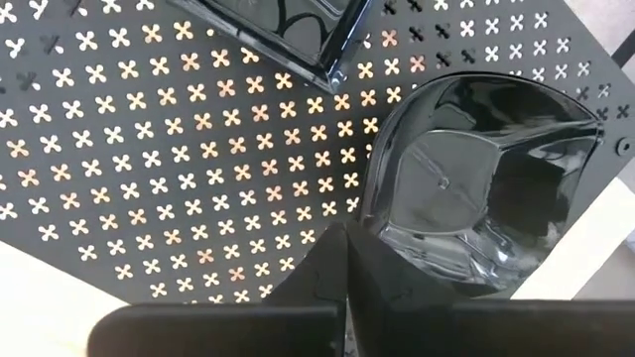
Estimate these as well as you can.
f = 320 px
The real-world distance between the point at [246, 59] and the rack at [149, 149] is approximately 52 mm.
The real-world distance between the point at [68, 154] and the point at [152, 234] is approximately 43 mm.
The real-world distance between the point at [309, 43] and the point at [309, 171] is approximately 51 mm.
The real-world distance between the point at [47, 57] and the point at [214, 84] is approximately 58 mm.
